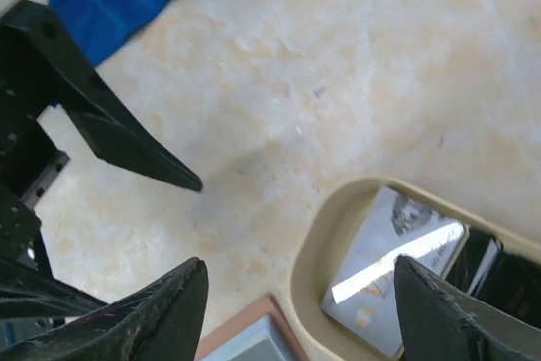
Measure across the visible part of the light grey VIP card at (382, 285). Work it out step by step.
Real size ~ 8.6 cm
Edge pixels: (356, 333), (426, 205)
Size in the image = sqrt((426 - 356)**2 + (333 - 205)**2) = 146 px
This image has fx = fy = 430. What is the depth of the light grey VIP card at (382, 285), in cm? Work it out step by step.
Distance from the camera = focal length * real size / size in the image = 430 * 8.6 / 146 = 25.3 cm
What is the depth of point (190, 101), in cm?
34.7
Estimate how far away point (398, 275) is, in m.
0.147
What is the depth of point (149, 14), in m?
0.371
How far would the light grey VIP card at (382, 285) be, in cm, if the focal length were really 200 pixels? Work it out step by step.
Distance from the camera = focal length * real size / size in the image = 200 * 8.6 / 146 = 11.8 cm
